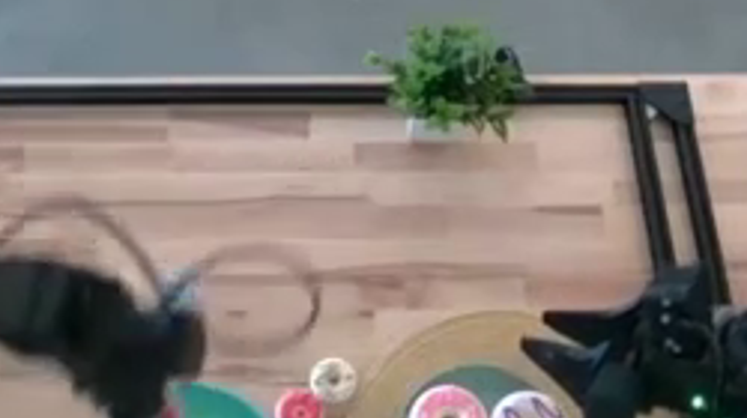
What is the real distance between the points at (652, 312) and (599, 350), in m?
0.05
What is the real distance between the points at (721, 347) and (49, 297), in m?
0.50
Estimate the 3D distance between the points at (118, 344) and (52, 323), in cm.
6.6
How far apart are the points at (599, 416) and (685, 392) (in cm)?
7.8
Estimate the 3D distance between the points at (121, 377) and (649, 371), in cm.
43.1
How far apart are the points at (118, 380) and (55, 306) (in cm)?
13.5
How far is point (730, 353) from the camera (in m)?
0.68
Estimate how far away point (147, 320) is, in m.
0.75
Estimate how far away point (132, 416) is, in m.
0.86
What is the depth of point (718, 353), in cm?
68.5
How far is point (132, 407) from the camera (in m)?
0.86
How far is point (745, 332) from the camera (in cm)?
88.4
